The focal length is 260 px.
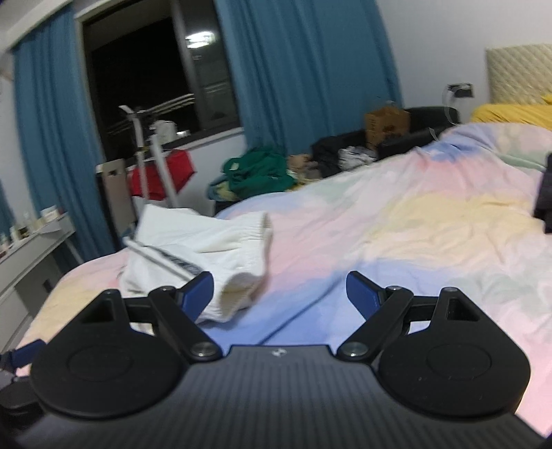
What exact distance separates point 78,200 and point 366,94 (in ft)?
8.666

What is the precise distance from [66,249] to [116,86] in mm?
1534

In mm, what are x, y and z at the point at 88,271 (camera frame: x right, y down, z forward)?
(-553, 153, 571)

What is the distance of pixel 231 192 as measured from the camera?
5.130 feet

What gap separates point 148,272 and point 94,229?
1973 millimetres

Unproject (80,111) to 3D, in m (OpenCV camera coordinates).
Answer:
(-1.653, -0.873, 1.489)

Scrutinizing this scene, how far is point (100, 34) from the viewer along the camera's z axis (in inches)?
59.27

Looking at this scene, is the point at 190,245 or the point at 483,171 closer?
the point at 190,245

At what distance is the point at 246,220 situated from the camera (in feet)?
1.629

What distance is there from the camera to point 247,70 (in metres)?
1.603

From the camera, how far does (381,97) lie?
77.14 inches

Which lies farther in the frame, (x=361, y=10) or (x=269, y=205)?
(x=361, y=10)

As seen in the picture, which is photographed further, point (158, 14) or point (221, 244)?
point (158, 14)

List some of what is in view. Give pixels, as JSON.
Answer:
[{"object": "yellow blanket", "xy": [511, 112]}]

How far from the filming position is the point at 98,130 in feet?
5.771

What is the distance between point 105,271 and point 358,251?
2.051ft

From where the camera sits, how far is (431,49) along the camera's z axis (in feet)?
4.494

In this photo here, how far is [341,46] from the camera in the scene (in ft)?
5.642
